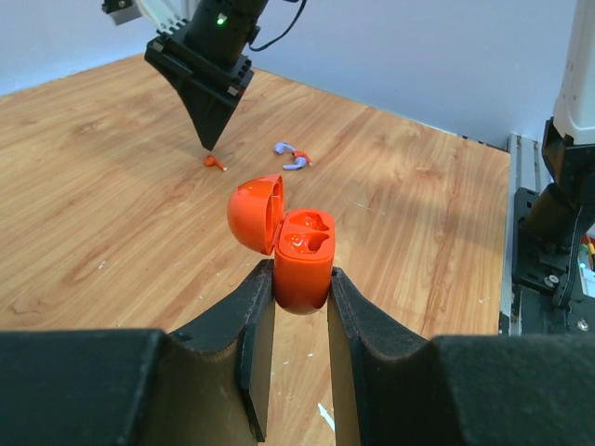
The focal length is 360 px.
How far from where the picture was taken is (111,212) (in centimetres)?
38.1

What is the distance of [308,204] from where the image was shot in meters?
0.438

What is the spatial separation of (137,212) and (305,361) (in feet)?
0.781

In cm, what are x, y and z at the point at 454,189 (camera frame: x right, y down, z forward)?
(21.3, -5.3, 51.2)

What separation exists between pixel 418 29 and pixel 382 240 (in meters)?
0.462

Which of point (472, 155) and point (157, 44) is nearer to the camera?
point (157, 44)

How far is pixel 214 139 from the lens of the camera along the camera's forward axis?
42.7 cm

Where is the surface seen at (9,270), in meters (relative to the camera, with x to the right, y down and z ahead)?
(-0.255, 0.039, 0.312)

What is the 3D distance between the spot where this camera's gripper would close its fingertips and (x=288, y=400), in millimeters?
162

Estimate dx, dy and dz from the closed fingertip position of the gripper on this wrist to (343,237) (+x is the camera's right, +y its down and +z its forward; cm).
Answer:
(4.5, -0.6, 25.5)

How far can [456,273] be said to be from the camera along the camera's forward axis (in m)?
0.389

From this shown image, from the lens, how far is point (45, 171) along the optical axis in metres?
0.413

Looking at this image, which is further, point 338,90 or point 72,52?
point 338,90

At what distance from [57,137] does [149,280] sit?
0.921 ft

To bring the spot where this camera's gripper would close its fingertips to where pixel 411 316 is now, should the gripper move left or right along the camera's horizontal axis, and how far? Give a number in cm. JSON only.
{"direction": "right", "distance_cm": 10.2}

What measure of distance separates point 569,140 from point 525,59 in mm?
349

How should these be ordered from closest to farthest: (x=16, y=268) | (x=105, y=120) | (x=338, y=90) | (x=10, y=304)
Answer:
(x=10, y=304), (x=16, y=268), (x=105, y=120), (x=338, y=90)

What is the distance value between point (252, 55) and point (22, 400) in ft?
2.943

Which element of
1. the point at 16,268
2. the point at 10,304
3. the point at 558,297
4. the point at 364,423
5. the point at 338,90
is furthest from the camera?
the point at 338,90

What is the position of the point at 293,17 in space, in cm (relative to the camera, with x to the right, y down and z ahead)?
(-2.0, -42.9, 73.9)

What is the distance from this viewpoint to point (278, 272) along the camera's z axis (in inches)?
4.74

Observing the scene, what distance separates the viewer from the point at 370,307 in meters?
0.097

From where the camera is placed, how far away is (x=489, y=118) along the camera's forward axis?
0.689 metres

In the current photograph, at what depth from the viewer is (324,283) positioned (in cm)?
12.1

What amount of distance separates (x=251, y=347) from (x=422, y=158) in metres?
0.536

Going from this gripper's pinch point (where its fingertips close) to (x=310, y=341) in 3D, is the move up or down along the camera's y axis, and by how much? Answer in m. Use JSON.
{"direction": "down", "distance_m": 0.078}

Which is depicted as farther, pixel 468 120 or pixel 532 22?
pixel 468 120
